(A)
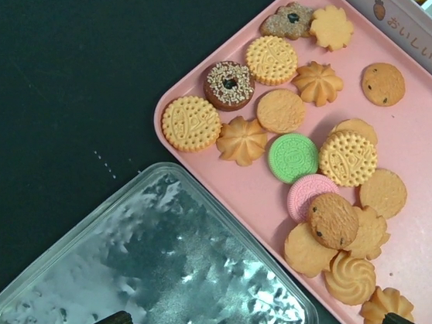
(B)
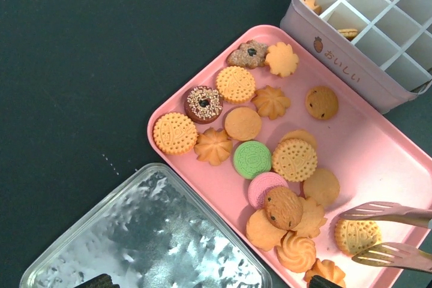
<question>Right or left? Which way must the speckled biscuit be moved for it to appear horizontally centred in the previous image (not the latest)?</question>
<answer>left</answer>
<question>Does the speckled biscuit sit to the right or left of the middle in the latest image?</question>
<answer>right</answer>
